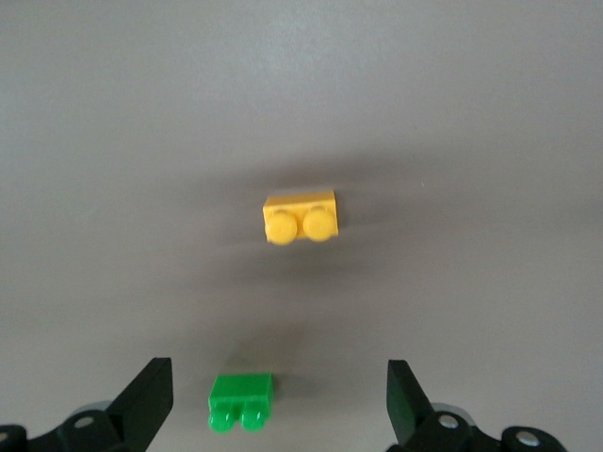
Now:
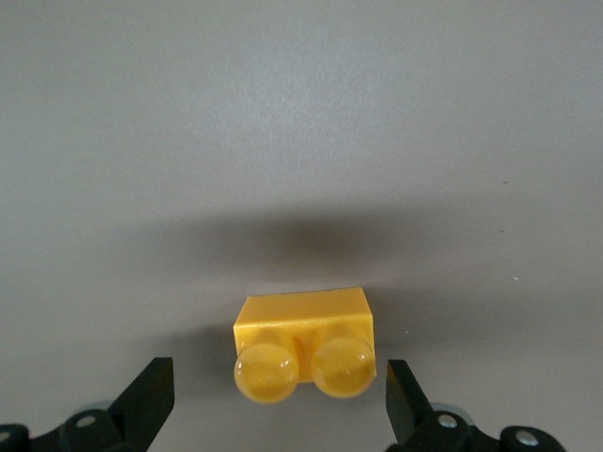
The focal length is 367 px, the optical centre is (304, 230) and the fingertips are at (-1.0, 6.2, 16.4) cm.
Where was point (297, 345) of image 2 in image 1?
[295, 218]
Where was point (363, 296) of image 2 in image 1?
[332, 193]
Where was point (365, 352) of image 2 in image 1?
[331, 219]
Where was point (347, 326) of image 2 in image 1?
[322, 206]
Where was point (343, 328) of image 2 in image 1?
[320, 207]
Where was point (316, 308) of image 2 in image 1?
[306, 198]
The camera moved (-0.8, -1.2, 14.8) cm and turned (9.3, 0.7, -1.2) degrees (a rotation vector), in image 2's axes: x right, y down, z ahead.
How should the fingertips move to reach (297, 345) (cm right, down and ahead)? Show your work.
Same point in image 1: (295, 218)
Lens distortion: small
Corrected for the turn = (295, 218) rotated by (-9.3, -0.7, 1.2) degrees = (290, 278)
Disparity in y = 278 - 345 = -67 px
Pixels from centre = 278 - 230 = 48 px
Depth = (focal length · move down - pixels from centre · move ahead) / disparity = (367 · (-1.2) - 48 · 14.8) / (-67) = (-440.4 - 710.4) / (-67) = -1150.8 / (-67) = 17.2 cm
Right of the camera = (x - centre x) · depth / focal length = (297 - 304) · 17.2 / 367 = -0.3 cm
Down from the camera = (y - centre y) · depth / focal length = (345 - 230) · 17.2 / 367 = 5.4 cm
Offset = (right, down, depth) - fingertips = (-0.3, 5.4, 17.2) - (-1.0, 6.2, 16.4) = (0.7, -0.8, 0.8) cm
Between the fingers? maybe
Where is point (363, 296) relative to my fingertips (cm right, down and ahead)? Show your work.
Same point in image 1: (332, 193)
Lens distortion: small
Corrected for the turn = (332, 193) rotated by (-9.3, -0.7, 1.2) degrees = (328, 253)
Disparity in y = 253 - 296 = -43 px
Pixels from centre = 253 - 230 = 23 px
Depth = (focal length · move down - pixels from centre · move ahead) / disparity = (367 · (-1.2) - 23 · 14.8) / (-43) = (-440.4 - 340.4) / (-43) = -780.8 / (-43) = 18.2 cm
Right of the camera = (x - centre x) · depth / focal length = (363 - 304) · 18.2 / 367 = 2.9 cm
Down from the camera = (y - centre y) · depth / focal length = (296 - 230) · 18.2 / 367 = 3.3 cm
Offset = (right, down, depth) - fingertips = (2.9, 3.3, 18.2) - (-1.0, 6.2, 16.4) = (3.9, -2.9, 1.8) cm
Between the fingers? no
